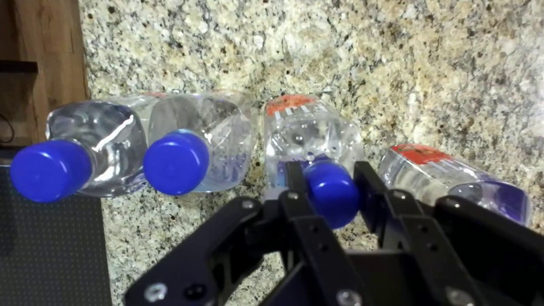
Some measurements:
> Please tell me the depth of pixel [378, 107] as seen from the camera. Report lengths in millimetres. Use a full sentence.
Measured from the camera, pixel [378, 107] is 323 mm away.
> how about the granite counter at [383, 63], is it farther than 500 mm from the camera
no
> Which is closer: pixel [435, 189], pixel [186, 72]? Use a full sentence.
From the camera's viewpoint, the closer of pixel [435, 189] and pixel [186, 72] is pixel [435, 189].
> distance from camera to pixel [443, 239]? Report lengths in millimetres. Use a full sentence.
From the lens, pixel [443, 239] is about 94 mm away.
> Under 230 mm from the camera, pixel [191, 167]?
yes
